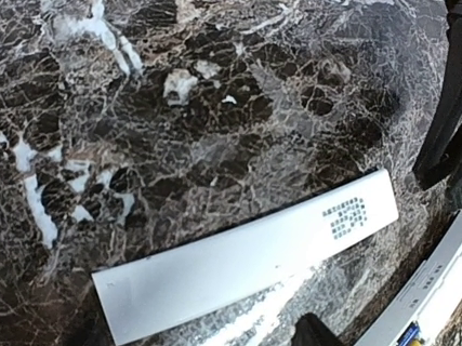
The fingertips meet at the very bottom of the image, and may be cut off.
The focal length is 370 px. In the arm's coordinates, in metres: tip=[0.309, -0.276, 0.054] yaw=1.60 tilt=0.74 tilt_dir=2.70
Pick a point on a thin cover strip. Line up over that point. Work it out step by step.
Thin cover strip: at (160, 292)
Where the gripper would land: (162, 306)
Gap right in the image ≈ -0.001 m
Gap up in the image ≈ 0.006 m
Image right, in the arm's axes = (cos(yaw), sin(yaw)) = (cos(1.60), sin(1.60)) = (-0.029, 1.000)
Image up, in the arm's axes = (-sin(yaw), cos(yaw)) = (-1.000, -0.029)
Move = gap right × image right + gap up × image up = -0.001 × (-0.029, 1.000) + 0.006 × (-1.000, -0.029) = (-0.006, -0.001) m
New position = tip + move = (0.309, -0.276) + (-0.006, -0.001) = (0.303, -0.277) m
Distance to move = √((-0.006)² + (-0.001)²) = 0.006 m
Lined up already (within 0.02 m)? 0.006 < 0.02, so yes
